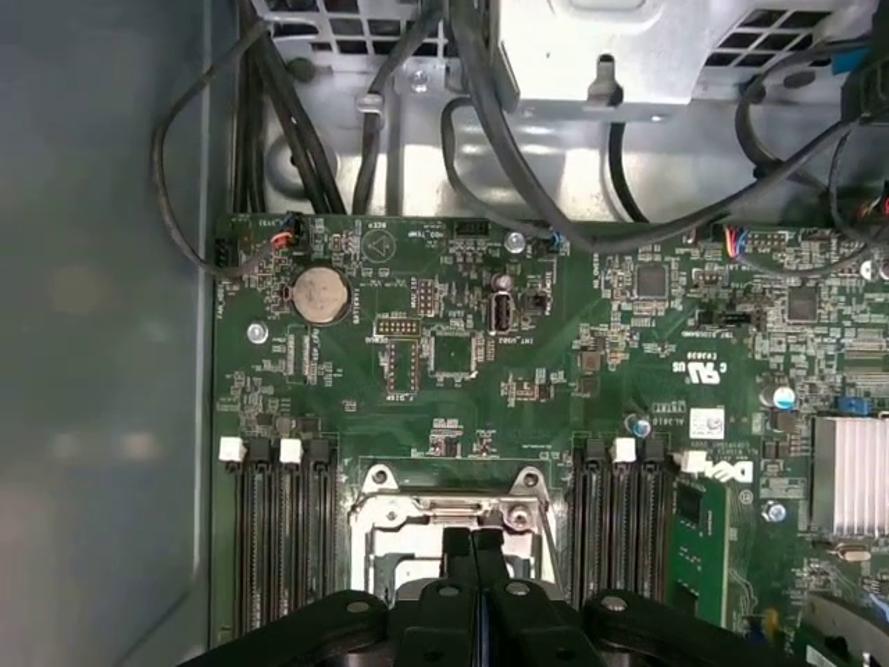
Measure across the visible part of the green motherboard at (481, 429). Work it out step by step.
True size ≈ 22.4 cm
Edge pixels: (214, 428), (811, 431)
Size in pixels = √((811 - 214)² + (431 - 428)²) = 597 px
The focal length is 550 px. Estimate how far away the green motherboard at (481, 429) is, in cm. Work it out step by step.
Depth = focal length × true size / size in pixels = 550 × 22.4 / 597 = 20.6 cm
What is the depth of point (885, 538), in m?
0.21
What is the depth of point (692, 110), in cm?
22.1
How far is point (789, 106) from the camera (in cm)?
22.1
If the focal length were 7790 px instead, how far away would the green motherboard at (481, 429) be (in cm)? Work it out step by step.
Depth = focal length × true size / size in pixels = 7790 × 22.4 / 597 = 292.3 cm
